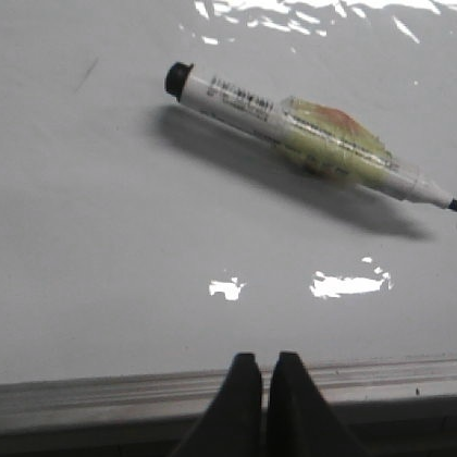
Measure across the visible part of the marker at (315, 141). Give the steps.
Actual size ≈ 2.7 cm
Opposite edges: (303, 166), (332, 108)
Size in pixels = √((332 − 303)² + (166 − 108)²) = 65 px
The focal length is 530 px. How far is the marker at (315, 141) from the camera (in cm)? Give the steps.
Distance = focal length × actual size / size in pixels = 530 × 2.7 / 65 = 22.0 cm
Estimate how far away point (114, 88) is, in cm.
22.3
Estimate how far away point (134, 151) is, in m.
0.223
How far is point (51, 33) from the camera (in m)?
0.220
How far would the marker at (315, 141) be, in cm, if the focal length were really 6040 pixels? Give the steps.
Distance = focal length × actual size / size in pixels = 6040 × 2.7 / 65 = 250.9 cm
